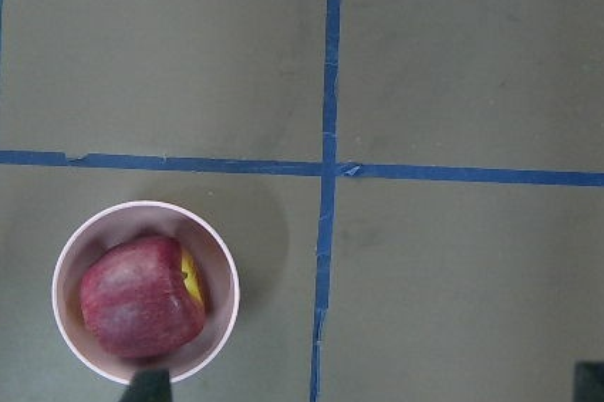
Right or left: which way to slide the gripper toward the bowl at x=120, y=223?
=> left
What forward distance along the tool axis separates the fingertips from the bowl at x=120, y=223? Roughly is fine.
=> 285 mm
